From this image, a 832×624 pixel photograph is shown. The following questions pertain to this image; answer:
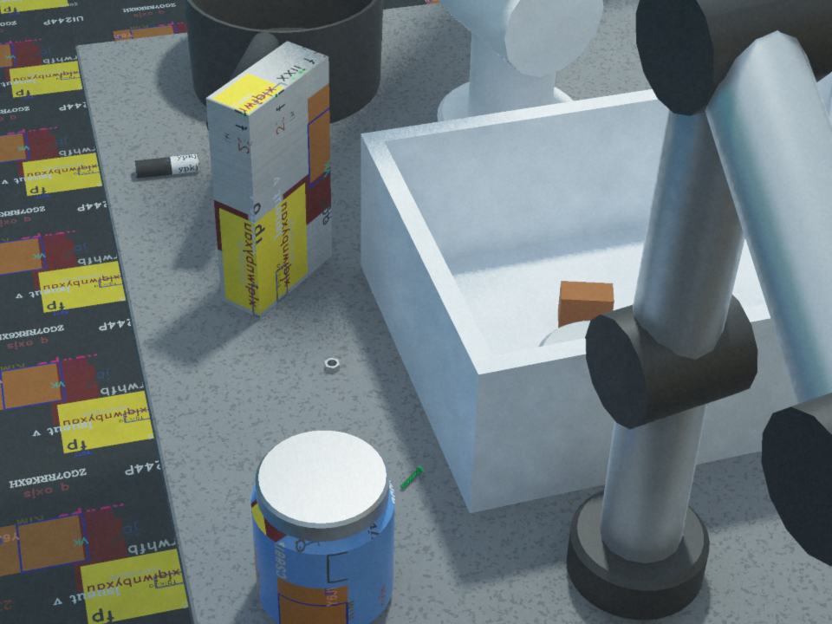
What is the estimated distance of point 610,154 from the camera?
1.18 meters

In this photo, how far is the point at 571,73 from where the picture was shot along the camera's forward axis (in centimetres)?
141.2

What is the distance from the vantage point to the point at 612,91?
4.562 ft

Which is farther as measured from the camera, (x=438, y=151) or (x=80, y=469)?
(x=80, y=469)

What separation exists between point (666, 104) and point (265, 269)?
462 mm

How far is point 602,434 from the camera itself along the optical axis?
1.00 meters

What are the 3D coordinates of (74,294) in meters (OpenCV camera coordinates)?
(-0.493, -0.026, 2.294)

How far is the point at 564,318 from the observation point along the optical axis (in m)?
1.13

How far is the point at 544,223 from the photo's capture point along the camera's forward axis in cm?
120.6

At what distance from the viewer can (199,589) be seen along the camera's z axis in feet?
3.14

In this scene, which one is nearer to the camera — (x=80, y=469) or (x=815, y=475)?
(x=815, y=475)

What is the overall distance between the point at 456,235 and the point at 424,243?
16.5 cm

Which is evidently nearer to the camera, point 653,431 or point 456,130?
point 653,431

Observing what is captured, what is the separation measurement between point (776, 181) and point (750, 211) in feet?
0.06

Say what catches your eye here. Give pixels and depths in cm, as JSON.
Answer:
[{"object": "jar", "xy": [323, 530], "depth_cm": 86.9}, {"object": "nut", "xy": [332, 362], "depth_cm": 111.1}]

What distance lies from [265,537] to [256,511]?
0.055 ft

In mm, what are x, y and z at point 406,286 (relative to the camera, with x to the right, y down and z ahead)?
(-7, -17, 1068)

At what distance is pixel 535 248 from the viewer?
1213 mm
